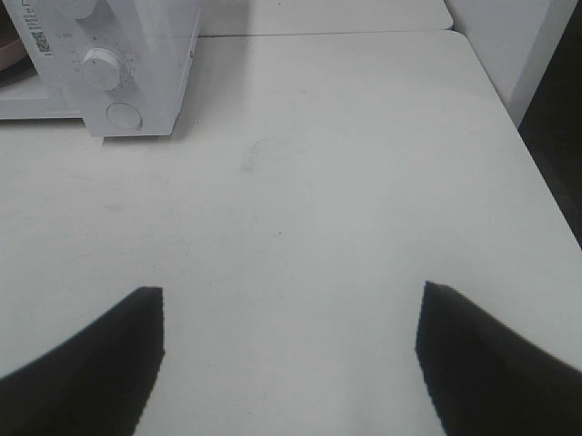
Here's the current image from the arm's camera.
Operator: distance gripper fingertips→the round button at (124, 115), in centimeters?
Robot: 43.7 cm
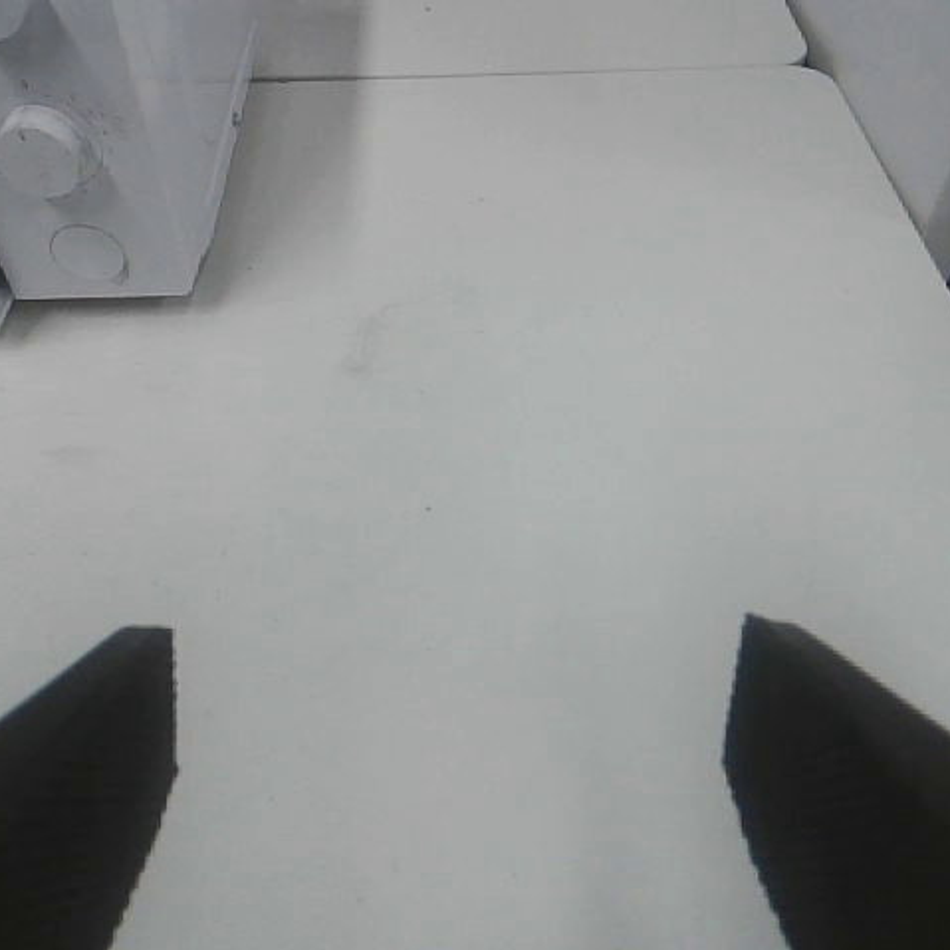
Operator: distance gripper fingertips→the round button at (44, 153), in centimeters?
Robot: 39.6 cm
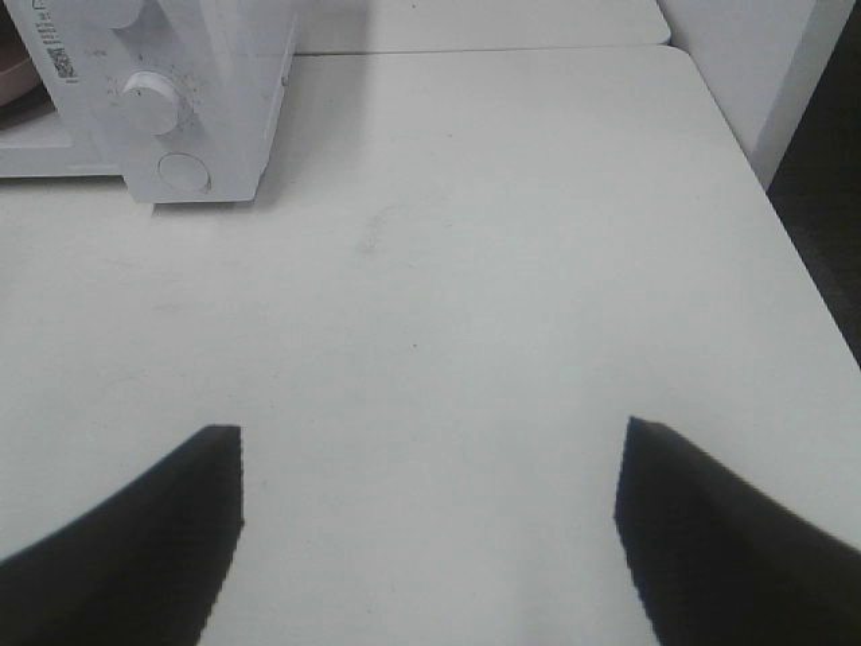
Operator: distance gripper fingertips→the round button at (151, 101), in centimeters?
Robot: 39.5 cm
